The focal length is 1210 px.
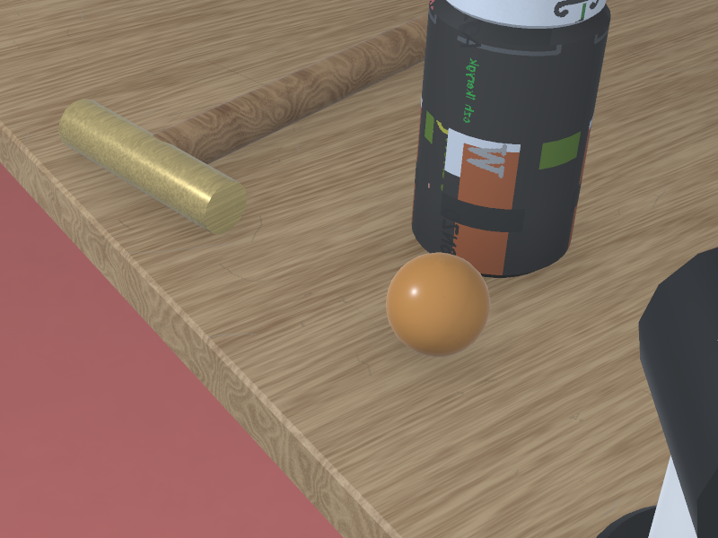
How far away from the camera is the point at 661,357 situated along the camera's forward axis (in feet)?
1.07

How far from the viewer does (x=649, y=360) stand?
0.33 m

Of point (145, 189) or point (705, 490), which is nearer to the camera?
point (705, 490)

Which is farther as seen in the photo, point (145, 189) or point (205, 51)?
point (205, 51)

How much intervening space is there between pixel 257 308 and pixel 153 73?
228 mm

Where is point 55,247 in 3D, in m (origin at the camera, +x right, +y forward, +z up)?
(-0.528, 2.100, 0.038)

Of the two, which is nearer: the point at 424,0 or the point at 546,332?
the point at 546,332

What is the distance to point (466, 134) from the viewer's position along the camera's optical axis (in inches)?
19.89

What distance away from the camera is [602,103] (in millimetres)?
690

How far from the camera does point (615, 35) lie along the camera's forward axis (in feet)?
2.51

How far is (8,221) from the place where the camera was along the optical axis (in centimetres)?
215.6

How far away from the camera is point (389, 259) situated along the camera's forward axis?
0.56 m

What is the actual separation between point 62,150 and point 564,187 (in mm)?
263

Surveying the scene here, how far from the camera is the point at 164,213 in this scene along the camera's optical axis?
0.58m

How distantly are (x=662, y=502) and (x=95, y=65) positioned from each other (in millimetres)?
467

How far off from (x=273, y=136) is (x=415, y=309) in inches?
7.85

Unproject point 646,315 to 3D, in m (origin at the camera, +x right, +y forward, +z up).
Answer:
(0.081, 0.340, -0.013)
